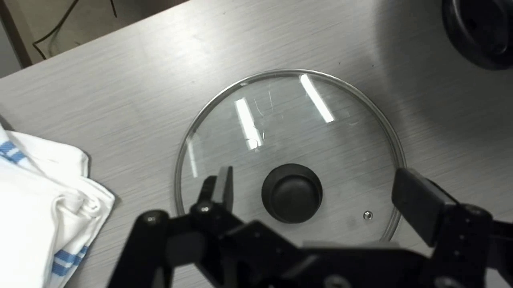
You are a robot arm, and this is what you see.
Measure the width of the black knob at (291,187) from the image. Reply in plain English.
About 0.057 meters.
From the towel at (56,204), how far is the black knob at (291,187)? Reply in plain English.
Around 0.225 meters, point to point.
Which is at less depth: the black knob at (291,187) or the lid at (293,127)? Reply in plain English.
Closer: the black knob
